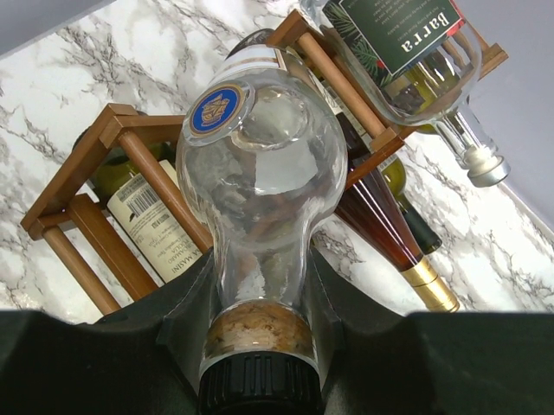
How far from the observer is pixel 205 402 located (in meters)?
0.088

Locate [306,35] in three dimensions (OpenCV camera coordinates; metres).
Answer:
(0.021, -0.135, 0.257)

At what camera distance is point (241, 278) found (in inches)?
4.93

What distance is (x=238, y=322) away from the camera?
10.6 centimetres

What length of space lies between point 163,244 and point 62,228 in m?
0.086

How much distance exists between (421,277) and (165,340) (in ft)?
0.990

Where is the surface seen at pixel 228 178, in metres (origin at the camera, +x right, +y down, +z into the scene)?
(-0.019, -0.013, 0.129)

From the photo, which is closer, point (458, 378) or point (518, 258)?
point (458, 378)

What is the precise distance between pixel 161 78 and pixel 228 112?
0.393 meters

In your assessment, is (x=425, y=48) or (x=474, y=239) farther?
(x=474, y=239)

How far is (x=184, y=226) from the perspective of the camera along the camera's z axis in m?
0.205

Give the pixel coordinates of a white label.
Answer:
(143,208)

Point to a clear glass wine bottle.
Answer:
(260,147)

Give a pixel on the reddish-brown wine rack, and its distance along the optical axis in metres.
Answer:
(131, 130), 0.205 metres

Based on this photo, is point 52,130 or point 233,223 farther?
point 52,130

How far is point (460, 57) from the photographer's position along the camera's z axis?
264mm

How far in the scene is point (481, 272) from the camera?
0.527 metres

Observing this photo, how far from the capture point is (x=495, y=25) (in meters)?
0.445

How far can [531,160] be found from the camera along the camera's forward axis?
53.7 centimetres

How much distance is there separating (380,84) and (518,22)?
0.299 metres
